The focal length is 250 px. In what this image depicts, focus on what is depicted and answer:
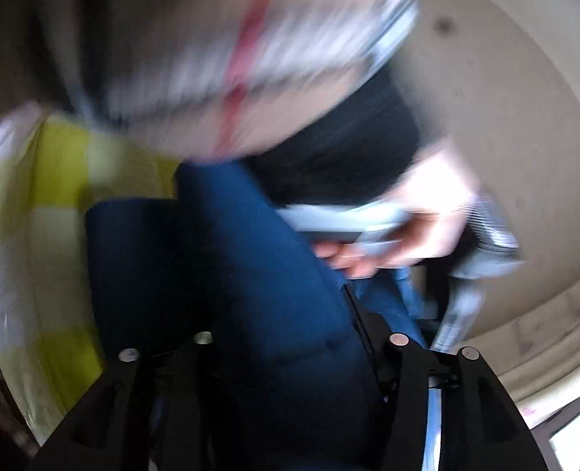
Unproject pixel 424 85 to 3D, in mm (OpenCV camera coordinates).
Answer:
(788, -866, 1115)

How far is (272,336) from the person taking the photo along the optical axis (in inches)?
3.00

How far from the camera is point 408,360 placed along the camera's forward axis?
0.068m

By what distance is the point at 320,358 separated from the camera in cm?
7.4

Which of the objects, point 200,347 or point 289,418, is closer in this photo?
point 289,418

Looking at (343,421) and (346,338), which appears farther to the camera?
(346,338)

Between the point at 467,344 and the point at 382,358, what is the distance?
3.779ft

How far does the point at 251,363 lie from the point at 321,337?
2.4cm

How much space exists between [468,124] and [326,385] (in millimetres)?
1522

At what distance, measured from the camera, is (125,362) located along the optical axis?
0.207 feet

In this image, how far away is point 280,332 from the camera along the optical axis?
77mm

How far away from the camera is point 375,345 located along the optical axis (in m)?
0.081

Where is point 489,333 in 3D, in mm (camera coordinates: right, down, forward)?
(903, 449, 801)

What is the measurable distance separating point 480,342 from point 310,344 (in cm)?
118.5

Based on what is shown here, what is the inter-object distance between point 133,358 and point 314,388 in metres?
0.061

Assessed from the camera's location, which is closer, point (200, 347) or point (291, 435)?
point (291, 435)

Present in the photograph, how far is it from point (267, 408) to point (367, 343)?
1.66 inches

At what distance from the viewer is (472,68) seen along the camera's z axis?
99.3 cm

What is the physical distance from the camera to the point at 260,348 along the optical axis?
75 millimetres

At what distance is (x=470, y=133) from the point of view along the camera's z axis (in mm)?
1031

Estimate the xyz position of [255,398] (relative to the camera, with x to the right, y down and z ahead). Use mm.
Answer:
(-10, 51, 66)
